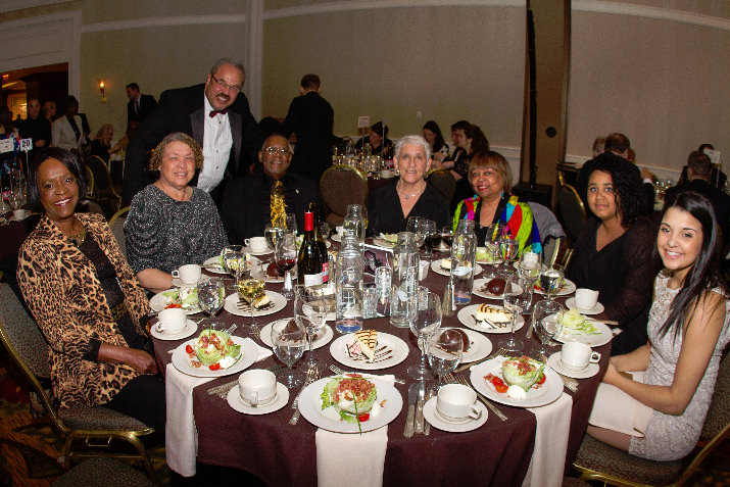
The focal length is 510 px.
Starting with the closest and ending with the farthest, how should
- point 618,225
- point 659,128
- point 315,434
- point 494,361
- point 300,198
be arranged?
point 315,434 → point 494,361 → point 618,225 → point 300,198 → point 659,128

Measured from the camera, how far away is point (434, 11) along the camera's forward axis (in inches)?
325

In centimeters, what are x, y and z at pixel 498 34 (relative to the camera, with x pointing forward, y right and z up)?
(788, 207, 324)

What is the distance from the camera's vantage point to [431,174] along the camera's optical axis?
212 inches

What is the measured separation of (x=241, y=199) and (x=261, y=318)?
1.84 metres

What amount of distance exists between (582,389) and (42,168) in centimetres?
225

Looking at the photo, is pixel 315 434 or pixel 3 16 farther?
pixel 3 16

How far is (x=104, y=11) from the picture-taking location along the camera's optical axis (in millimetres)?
10180

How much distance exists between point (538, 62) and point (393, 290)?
16.0 feet

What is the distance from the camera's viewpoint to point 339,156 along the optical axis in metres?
6.94

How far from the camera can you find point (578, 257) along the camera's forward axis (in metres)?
2.70

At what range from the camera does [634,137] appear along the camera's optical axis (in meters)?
7.33

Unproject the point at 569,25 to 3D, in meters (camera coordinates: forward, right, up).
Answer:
(5.59, 2.24, 2.40)

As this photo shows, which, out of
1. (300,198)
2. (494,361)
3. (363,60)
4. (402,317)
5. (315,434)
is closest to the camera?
(315,434)

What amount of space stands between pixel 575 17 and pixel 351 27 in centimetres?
367

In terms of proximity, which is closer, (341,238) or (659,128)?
(341,238)

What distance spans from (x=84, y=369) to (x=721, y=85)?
318 inches

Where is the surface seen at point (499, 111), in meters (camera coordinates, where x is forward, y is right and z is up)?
(8.10, 2.15, 2.10)

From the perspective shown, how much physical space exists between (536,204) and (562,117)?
3084mm

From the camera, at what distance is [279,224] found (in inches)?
138

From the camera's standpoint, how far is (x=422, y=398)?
4.78 ft

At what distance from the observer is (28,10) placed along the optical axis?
10227 millimetres
